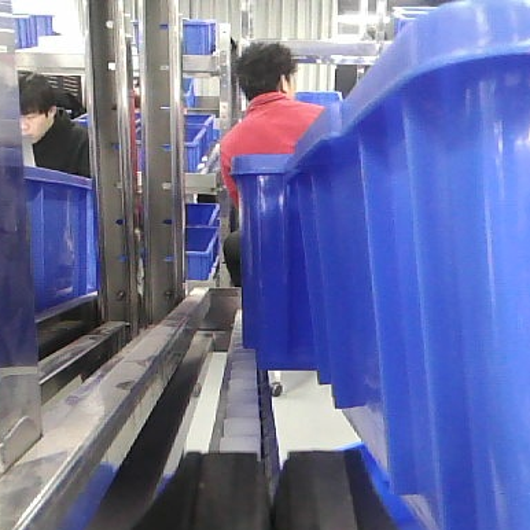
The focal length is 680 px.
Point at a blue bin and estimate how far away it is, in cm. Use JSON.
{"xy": [61, 205], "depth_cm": 80.9}
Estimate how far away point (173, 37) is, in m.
0.957
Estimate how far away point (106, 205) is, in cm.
92.7
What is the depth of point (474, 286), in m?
0.179
